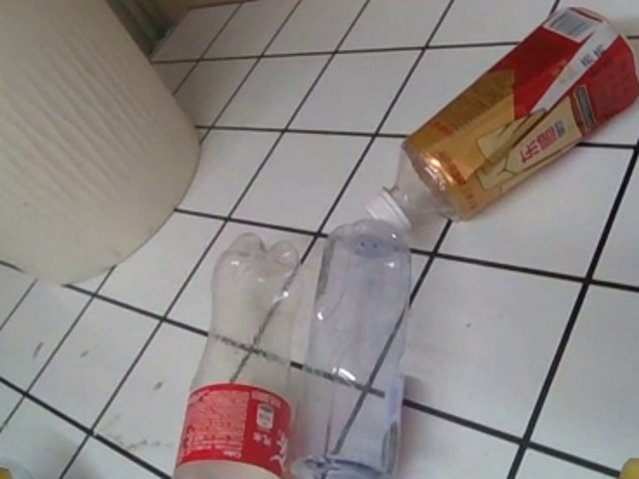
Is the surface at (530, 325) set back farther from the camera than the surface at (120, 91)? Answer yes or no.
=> No
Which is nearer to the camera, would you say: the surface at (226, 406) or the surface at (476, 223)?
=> The surface at (226, 406), it seems.
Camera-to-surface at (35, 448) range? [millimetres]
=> It's 517 mm away.
